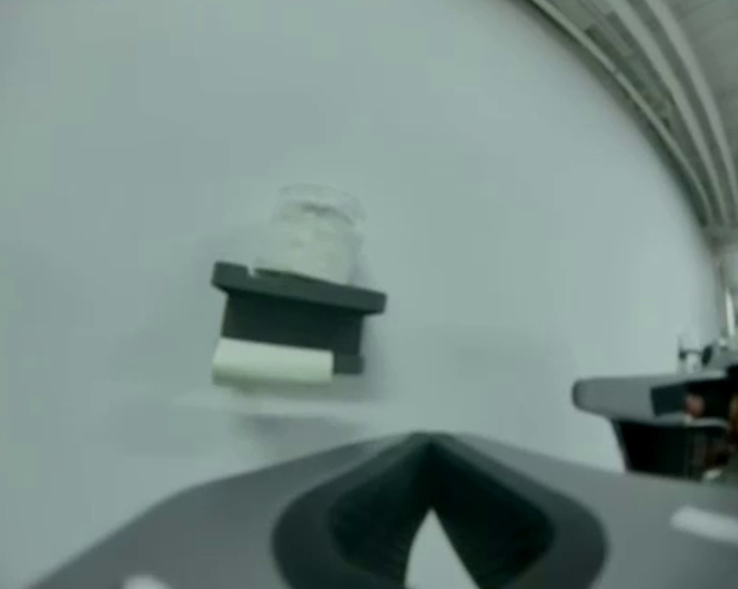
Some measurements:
> Depth reading at the thin roll at pixel (271, 362)? Answer in a sentence.
Along the camera's viewing axis, the thin roll at pixel (271, 362) is 9.5 inches out.
> Distance of pixel (629, 249) from the lens? Answer in a sentence.
Pixel (629, 249) sits 23.9 inches from the camera.
> hey which is further back, pixel (658, 319) or pixel (340, 140)
Answer in a sentence.
From the camera's viewpoint, the farther of pixel (658, 319) and pixel (340, 140) is pixel (658, 319).
> Guess how far pixel (548, 311) is from the lens. Answer in a sentence.
Looking through the camera, pixel (548, 311) is about 18.4 inches away.
